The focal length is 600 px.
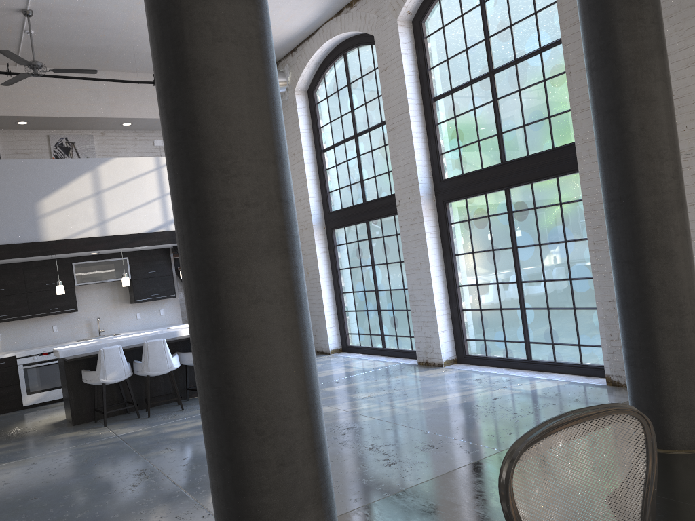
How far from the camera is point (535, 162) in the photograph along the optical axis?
6.79 metres

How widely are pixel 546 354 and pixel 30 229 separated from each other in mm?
6744

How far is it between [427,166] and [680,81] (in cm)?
357

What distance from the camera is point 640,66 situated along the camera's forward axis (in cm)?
403

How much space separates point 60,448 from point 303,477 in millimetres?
5099

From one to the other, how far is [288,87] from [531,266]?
5.90m

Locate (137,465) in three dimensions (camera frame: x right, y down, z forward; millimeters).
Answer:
(-1905, 1772, 5459)

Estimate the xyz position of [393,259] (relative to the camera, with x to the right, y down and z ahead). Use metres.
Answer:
(0.71, -0.16, 9.35)

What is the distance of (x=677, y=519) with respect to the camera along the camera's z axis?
3.14 m

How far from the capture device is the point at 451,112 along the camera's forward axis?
25.9 feet

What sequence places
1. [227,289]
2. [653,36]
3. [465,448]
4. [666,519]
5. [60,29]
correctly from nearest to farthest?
[227,289], [666,519], [653,36], [465,448], [60,29]

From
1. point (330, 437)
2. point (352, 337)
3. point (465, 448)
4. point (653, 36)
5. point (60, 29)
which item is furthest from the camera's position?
point (352, 337)

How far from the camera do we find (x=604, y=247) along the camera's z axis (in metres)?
5.90

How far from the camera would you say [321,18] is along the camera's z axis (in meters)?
9.42

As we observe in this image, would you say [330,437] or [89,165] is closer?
[330,437]

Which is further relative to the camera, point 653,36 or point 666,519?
point 653,36

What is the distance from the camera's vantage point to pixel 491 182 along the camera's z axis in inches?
290

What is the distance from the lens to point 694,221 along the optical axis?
5148mm

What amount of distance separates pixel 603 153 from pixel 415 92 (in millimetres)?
4351

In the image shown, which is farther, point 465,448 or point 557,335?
point 557,335

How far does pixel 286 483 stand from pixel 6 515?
11.1ft

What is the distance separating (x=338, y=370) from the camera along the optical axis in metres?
8.96

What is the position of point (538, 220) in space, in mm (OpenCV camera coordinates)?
(2198, -571, 6922)
